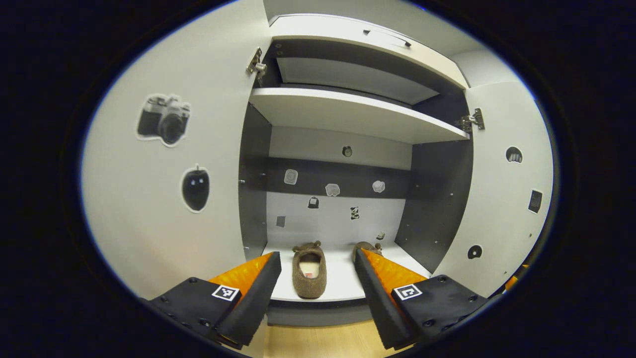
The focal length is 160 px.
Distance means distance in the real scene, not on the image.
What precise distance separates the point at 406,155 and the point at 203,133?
0.62 metres

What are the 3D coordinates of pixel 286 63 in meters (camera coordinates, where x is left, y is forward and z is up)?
(0.089, 0.333, 0.384)

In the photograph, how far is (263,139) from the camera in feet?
1.33

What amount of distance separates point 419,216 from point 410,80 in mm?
514

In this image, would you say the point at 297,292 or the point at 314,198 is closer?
the point at 297,292

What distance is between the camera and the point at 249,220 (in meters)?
0.34

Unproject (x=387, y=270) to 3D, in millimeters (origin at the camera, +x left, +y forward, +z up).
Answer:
(-56, 98, -81)

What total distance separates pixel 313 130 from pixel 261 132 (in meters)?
0.18

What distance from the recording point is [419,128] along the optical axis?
32.4 cm

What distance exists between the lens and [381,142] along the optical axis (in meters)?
0.52

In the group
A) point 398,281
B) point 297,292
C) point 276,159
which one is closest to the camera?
point 398,281

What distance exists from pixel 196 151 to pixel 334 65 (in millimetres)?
436

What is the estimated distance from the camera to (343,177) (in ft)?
1.73

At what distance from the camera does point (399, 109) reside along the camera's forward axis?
10.06 inches

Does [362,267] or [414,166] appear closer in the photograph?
[362,267]

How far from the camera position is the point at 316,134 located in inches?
19.60

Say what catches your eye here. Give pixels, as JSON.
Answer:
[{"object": "handle", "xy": [387, 37]}]

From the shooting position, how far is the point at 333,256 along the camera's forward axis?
0.49m
